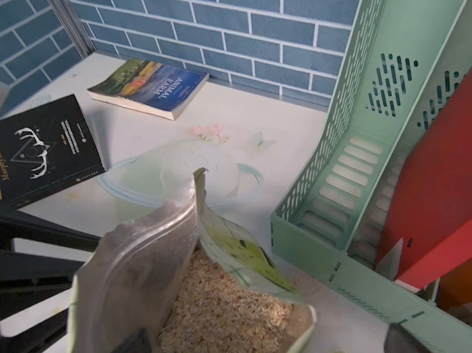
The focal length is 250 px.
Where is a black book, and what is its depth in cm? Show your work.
Pixel: (36, 153)
Opposite edges: (3, 118), (37, 200)
Size in pixels = √((37 - 3)² + (200 - 118)²) = 89 px
True size ≈ 15.6 cm
Depth = focal length · true size / size in pixels = 250 · 15.6 / 89 = 43.8 cm
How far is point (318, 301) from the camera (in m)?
0.316
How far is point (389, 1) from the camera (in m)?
0.312
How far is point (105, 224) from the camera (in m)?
0.388
